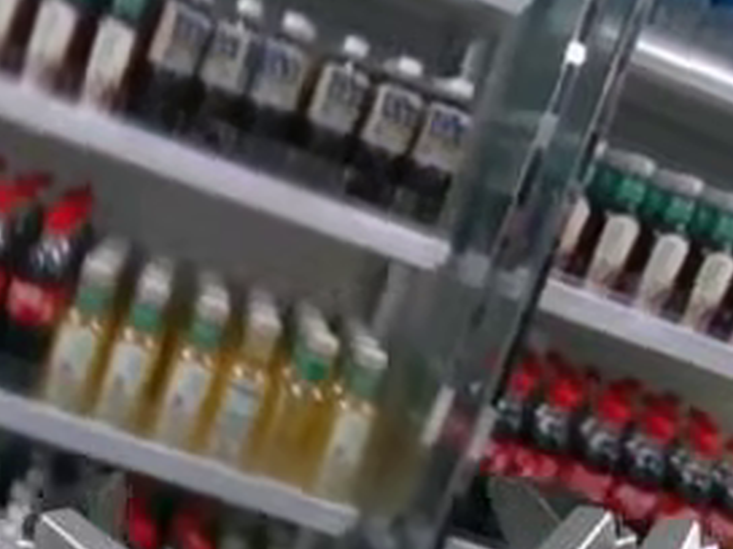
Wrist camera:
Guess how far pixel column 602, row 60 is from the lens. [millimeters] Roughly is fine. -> about 1033 mm
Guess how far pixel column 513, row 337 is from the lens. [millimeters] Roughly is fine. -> about 1060 mm
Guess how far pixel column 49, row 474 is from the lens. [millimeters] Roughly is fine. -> about 1208 mm
